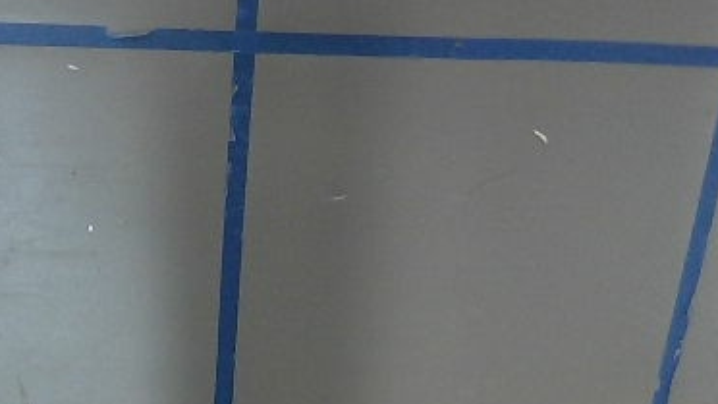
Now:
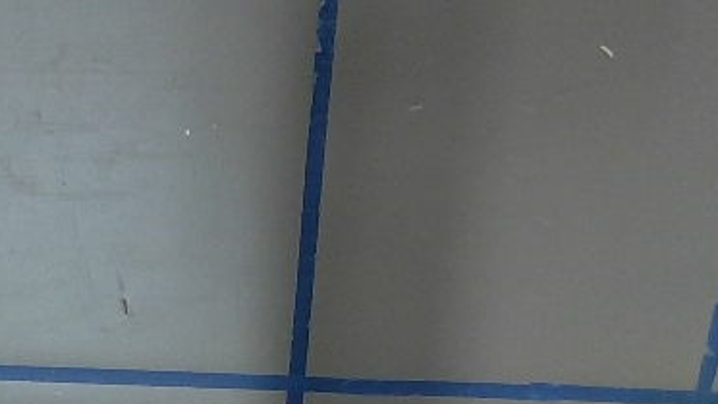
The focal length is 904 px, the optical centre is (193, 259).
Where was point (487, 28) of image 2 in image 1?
[414, 112]
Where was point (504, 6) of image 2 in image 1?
[432, 90]
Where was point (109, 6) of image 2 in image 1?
out of view
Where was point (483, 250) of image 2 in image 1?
[414, 344]
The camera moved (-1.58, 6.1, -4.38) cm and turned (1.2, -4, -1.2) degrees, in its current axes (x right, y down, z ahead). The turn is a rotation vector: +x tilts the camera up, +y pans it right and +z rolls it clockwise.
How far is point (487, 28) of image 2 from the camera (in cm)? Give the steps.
In image 1: (414, 112)
Lens distortion: small
Corrected for the turn = (414, 112) rotated by (-1.2, 4, 1.2) degrees = (484, 134)
Shift in y = 134 - 28 = 106 px
Pixels from centre = 134 - 259 = -125 px
Depth = (focal length * move down - pixels from centre * move ahead) / shift = (904 * 6.1 - (-125) * (-4.38)) / 106 = (5514.4 - 547.5) / 106 = 4966.9 / 106 = 46.9 cm
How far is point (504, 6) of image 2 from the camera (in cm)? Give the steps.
In image 1: (432, 90)
Lens distortion: small
Corrected for the turn = (432, 90) rotated by (-1.2, 4, 1.2) degrees = (503, 112)
Shift in y = 112 - 6 = 106 px
Pixels from centre = 112 - 259 = -147 px
Depth = (focal length * move down - pixels from centre * move ahead) / shift = (904 * 6.1 - (-147) * (-4.38)) / 106 = (5514.4 - 643.86) / 106 = 4870.54 / 106 = 45.9 cm
